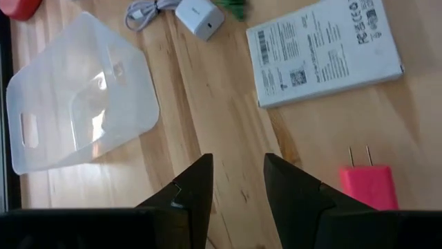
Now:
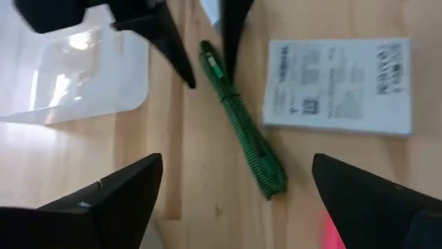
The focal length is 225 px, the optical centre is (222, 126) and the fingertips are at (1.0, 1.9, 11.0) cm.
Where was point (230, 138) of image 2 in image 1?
[235, 128]
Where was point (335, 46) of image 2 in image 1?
[306, 13]
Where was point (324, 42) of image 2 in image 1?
[296, 13]
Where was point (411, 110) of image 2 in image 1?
[396, 49]
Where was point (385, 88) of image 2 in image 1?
[365, 36]
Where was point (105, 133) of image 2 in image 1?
[135, 156]
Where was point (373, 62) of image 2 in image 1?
[348, 14]
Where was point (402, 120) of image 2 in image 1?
[391, 61]
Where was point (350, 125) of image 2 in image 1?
[341, 83]
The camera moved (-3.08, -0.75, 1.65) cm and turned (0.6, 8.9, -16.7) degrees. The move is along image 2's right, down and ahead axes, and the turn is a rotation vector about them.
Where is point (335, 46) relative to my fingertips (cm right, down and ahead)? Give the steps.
Same point in image 1: (306, 13)
Lens distortion: small
Without the rotation = (306, 13) rotated by (-0.6, -8.9, 16.7) degrees = (295, 44)
Shift in x = 295 - 335 = -40 px
Pixels from centre = 295 - 222 = 73 px
Depth = (focal length * move right - pixels from centre * move ahead) / shift = (225 * (-3.08) - 73 * 1.65) / (-40) = (-693 - 120.45) / (-40) = -813.45 / (-40) = 20.3 cm
Right of the camera = (x - centre x) * depth / focal length = (335 - 222) * 20.3 / 225 = 10.2 cm
Down from the camera = (y - centre y) * depth / focal length = (46 - 126) * 20.3 / 225 = -7.2 cm
Offset = (right, down, depth) - fingertips = (10.2, -7.2, 20.3) - (1.0, 1.9, 11.0) = (9.2, -9.1, 9.3) cm
Between the fingers? no
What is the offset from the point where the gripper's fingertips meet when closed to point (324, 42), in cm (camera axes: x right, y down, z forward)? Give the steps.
Same point in image 1: (296, 13)
Lens distortion: small
Without the rotation = (296, 13) rotated by (-0.6, -8.9, 16.7) degrees = (286, 41)
Shift in x = 286 - 324 = -38 px
Pixels from centre = 286 - 222 = 64 px
Depth = (focal length * move right - pixels from centre * move ahead) / shift = (225 * (-3.08) - 64 * 1.65) / (-38) = (-693 - 105.6) / (-38) = -798.6 / (-38) = 21.0 cm
Right of the camera ≈ 9.7 cm
Down from the camera ≈ -7.9 cm
Offset = (right, down, depth) - fingertips = (9.7, -7.9, 21.0) - (1.0, 1.9, 11.0) = (8.7, -9.8, 10.0) cm
Between the fingers? no
